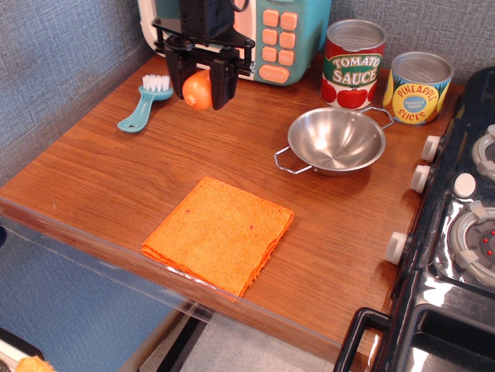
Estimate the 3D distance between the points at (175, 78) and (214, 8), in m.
0.080
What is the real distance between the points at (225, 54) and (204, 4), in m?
0.045
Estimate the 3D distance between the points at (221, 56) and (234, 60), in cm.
1.6
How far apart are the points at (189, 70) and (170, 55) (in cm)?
2.6
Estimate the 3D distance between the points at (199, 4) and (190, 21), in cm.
2.0
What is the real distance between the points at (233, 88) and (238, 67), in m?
0.034
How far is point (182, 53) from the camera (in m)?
0.426
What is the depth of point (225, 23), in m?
0.409
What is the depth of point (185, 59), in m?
0.433
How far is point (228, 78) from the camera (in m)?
0.407
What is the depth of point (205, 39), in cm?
39.7
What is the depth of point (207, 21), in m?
0.386
